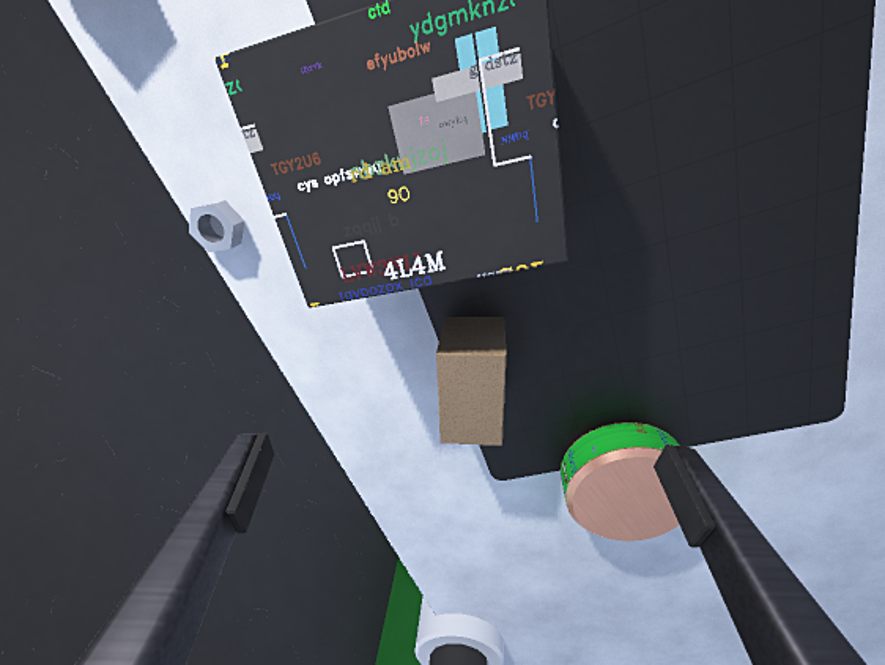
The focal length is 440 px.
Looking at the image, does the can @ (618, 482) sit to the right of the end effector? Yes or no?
Yes
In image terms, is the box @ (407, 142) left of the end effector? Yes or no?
Yes
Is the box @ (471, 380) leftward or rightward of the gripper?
Right
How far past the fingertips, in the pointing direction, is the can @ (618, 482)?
96 mm
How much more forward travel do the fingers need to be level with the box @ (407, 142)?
111 mm
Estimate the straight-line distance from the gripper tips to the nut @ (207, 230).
233 mm
